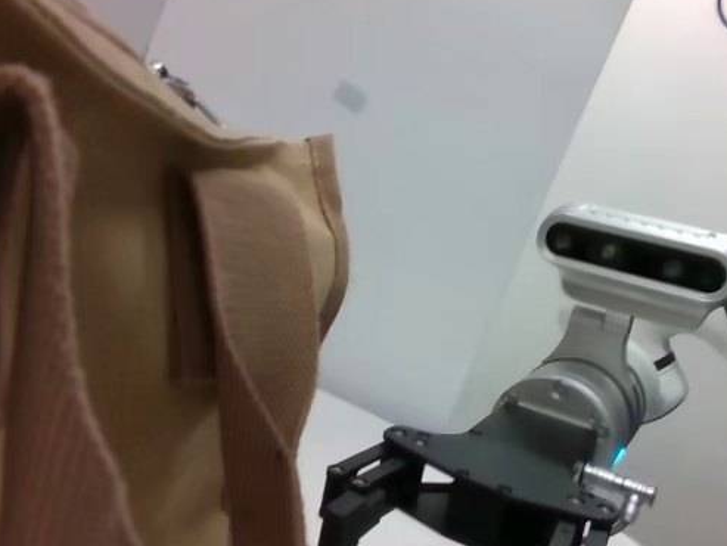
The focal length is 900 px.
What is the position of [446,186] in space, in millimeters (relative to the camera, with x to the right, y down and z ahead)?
(83, -87, 906)

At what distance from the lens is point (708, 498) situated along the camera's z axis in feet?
6.207

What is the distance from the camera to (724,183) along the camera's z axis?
170.6 cm

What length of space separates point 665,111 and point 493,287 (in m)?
0.948

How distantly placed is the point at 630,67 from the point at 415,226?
95.6cm

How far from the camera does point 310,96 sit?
89.4 cm

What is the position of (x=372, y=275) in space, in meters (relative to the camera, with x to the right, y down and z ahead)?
(0.009, 0.002, 0.920)

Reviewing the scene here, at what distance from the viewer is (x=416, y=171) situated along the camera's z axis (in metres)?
0.905

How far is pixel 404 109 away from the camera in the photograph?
898 mm

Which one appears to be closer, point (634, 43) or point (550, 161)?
point (550, 161)

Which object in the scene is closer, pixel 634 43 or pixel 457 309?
pixel 457 309

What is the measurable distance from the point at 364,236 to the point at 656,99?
3.265 feet

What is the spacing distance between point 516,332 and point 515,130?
87.5 cm

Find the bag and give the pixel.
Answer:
(86, 377)

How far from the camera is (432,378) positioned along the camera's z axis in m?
0.930

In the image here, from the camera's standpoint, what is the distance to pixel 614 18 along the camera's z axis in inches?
34.66

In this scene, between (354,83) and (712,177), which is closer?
(354,83)

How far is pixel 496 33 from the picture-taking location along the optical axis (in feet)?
2.909
